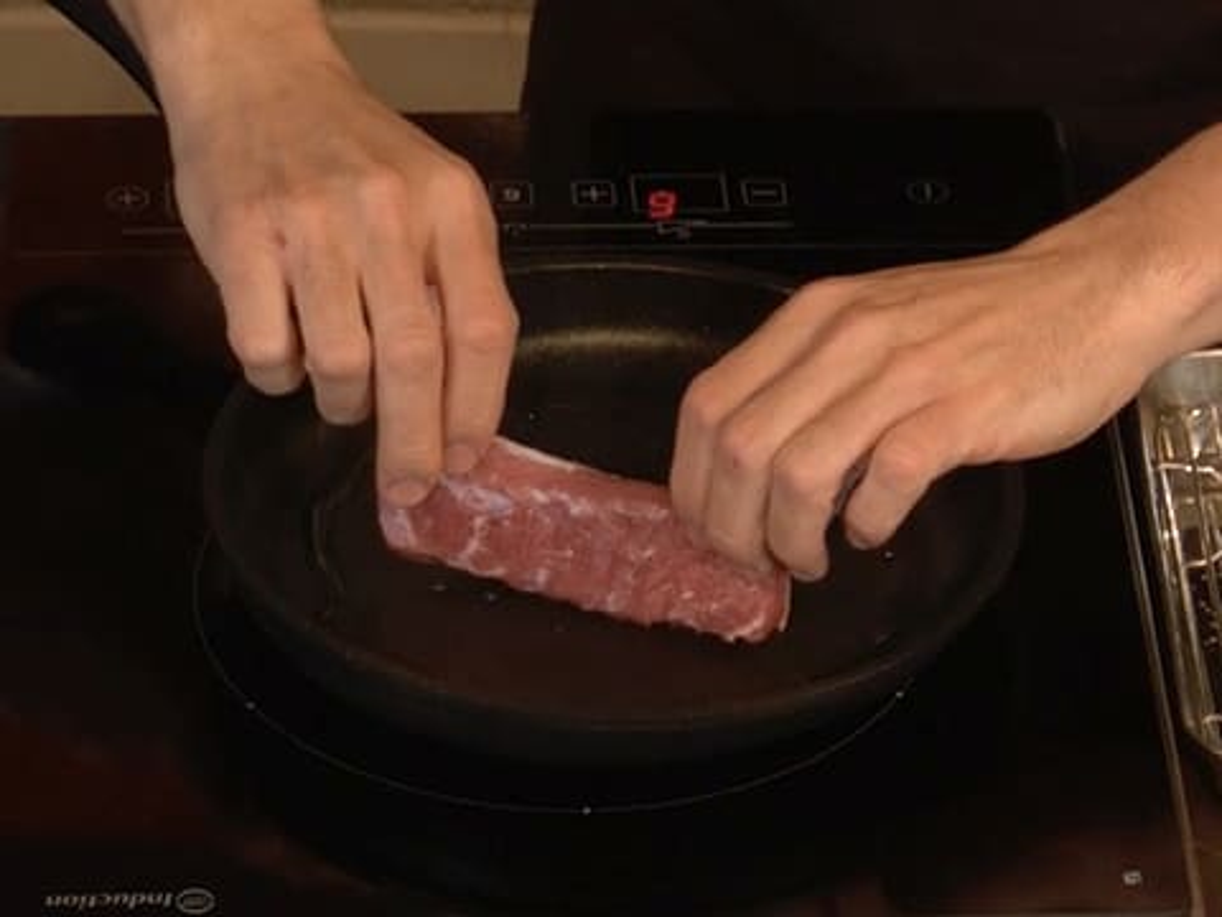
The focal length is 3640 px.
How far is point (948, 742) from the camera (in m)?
1.232
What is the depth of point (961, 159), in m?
1.445
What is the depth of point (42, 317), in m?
1.348
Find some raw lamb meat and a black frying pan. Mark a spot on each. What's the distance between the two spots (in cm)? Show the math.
Raw lamb meat: at (584, 546), depth ≈ 124.6 cm
Black frying pan: at (543, 643), depth ≈ 122.7 cm
Difference in the image plane ≈ 3.5 cm
Depth difference = 124.6 - 122.7 = 1.9 cm
Total distance = √(difference in the image plane² + depth difference²) = √(3.5² + 1.9²) = 4.0 cm
